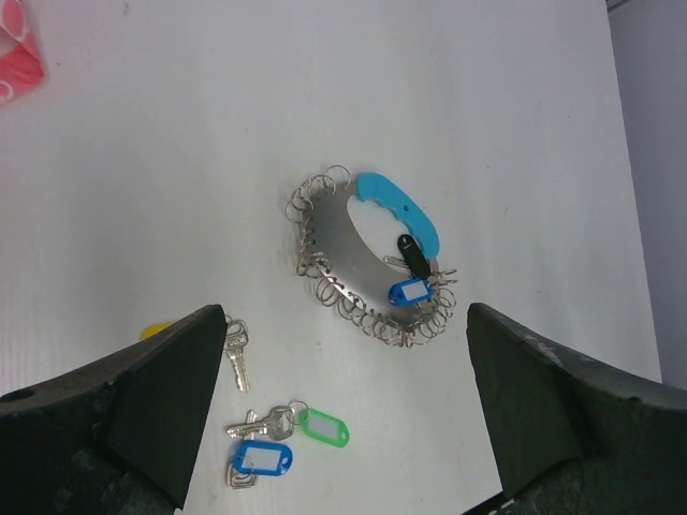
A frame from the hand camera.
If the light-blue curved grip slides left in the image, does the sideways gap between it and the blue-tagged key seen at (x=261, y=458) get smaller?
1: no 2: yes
2

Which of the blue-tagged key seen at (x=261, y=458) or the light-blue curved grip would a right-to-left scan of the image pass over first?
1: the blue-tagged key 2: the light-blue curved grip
2

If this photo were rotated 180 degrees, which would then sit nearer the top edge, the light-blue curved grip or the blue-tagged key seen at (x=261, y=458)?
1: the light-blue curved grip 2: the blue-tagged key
2

